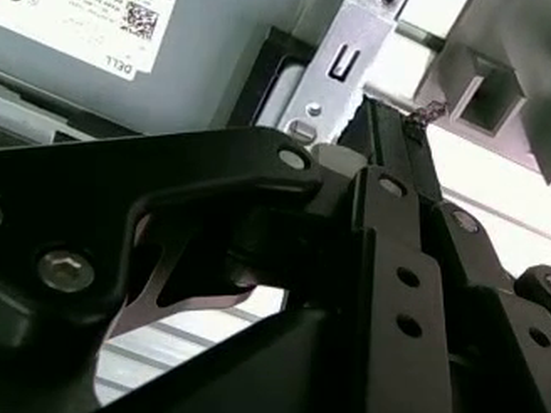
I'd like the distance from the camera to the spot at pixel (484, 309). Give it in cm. 9.7 centimetres
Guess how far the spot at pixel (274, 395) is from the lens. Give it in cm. 7.5 centimetres
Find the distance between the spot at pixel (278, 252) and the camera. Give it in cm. 11.2 centimetres
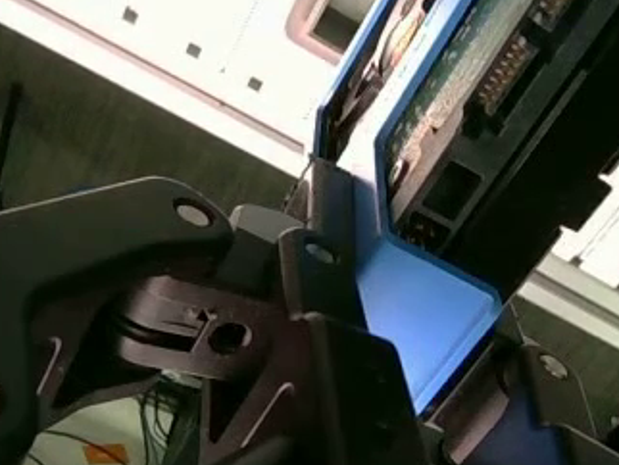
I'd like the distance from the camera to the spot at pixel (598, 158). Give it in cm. 11.6 centimetres
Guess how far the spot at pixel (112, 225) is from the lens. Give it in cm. 9.8 centimetres
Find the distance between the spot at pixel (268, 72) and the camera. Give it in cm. 46.0 centimetres
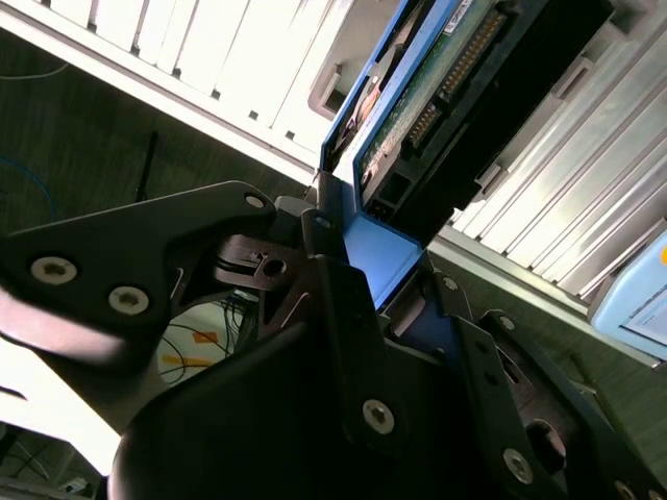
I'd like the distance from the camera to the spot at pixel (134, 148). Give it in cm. 127.5 centimetres
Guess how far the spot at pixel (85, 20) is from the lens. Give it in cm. 36.3 centimetres
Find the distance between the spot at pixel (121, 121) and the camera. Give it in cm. 123.1 centimetres
